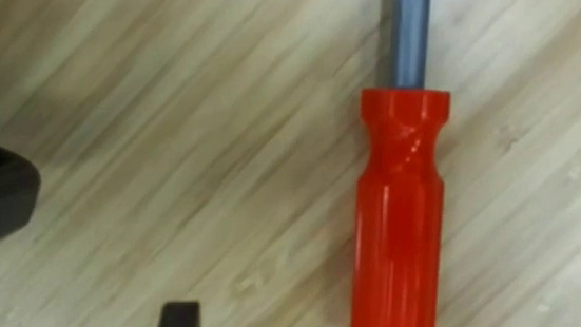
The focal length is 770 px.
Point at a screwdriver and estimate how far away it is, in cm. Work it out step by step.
Position in the image: (401, 224)
Endpoints: (365, 128), (440, 132)
Size in the image = √((440 − 365)² + (132 − 128)²) = 75 px
True size ≈ 2.1 cm
Depth = focal length × true size / size in the image = 770 × 2.1 / 75 = 21.6 cm
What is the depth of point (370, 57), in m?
0.229
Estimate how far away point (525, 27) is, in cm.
22.7
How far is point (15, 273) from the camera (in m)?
0.244
